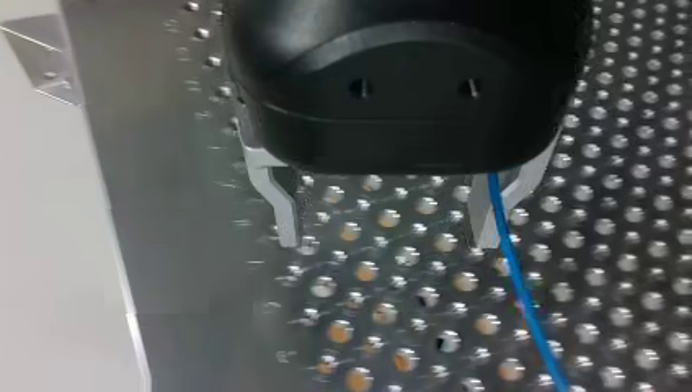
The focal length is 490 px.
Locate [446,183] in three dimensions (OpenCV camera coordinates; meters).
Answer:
(0.046, -0.014, 0.240)

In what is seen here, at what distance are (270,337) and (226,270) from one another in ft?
0.110

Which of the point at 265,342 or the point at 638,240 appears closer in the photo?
the point at 265,342

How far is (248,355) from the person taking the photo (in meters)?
0.191

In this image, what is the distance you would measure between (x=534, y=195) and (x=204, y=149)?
0.161 m

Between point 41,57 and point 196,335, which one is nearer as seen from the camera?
point 196,335

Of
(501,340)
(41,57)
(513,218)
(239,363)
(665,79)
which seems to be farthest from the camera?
(665,79)

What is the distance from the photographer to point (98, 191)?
0.217 m

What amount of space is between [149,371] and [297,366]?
5.4cm

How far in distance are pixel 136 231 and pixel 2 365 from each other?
6.6 centimetres

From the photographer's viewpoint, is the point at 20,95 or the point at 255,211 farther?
the point at 20,95

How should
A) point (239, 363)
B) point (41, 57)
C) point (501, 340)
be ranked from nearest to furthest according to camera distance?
point (239, 363)
point (501, 340)
point (41, 57)

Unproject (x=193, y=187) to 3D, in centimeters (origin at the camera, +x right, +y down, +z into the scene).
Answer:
(-7.0, -1.1, 21.9)

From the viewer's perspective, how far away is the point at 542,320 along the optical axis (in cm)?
21.7

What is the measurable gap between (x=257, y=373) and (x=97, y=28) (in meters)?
0.189

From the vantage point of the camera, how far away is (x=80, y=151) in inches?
9.02

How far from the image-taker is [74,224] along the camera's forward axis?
0.695ft

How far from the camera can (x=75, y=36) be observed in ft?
0.807

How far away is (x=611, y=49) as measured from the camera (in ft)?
1.003

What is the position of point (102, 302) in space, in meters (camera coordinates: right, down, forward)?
(-0.098, 0.036, 0.195)

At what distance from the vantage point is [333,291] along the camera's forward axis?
8.19 inches

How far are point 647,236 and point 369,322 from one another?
5.83 inches

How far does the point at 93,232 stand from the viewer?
0.691ft
